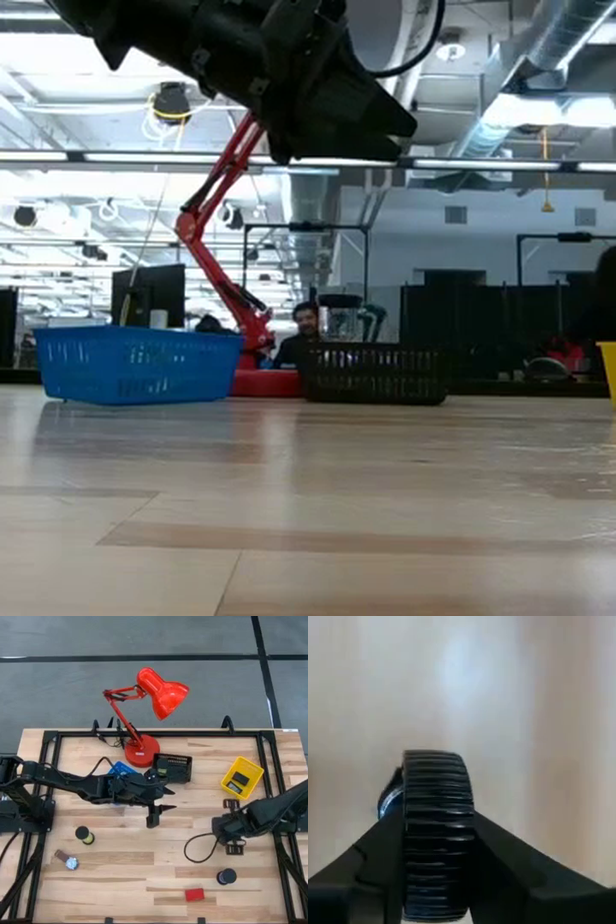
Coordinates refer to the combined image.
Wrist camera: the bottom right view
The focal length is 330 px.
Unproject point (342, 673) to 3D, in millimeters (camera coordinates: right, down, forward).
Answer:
(-54, -44, 142)

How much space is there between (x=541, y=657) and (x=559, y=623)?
0.061ft

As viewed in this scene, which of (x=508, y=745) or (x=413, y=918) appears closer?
(x=413, y=918)

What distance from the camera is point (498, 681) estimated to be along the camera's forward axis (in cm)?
16.5

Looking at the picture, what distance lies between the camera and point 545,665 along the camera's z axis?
171 millimetres

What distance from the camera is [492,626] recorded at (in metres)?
0.161

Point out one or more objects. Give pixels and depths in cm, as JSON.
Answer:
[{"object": "black ribbed disc", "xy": [433, 796], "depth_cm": 9.1}]

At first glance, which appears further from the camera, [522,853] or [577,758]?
[577,758]

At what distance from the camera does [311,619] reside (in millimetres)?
135

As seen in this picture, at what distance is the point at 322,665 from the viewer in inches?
5.47

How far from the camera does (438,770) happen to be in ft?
0.324

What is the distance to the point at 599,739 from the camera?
186 millimetres

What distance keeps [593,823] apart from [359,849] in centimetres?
15.1

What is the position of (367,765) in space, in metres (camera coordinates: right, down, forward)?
(-0.045, -0.002, 0.151)

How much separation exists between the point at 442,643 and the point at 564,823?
11.2cm

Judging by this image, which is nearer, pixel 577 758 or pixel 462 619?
pixel 462 619

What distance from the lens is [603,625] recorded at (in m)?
0.178

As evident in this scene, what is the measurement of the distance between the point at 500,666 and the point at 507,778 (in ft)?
0.181
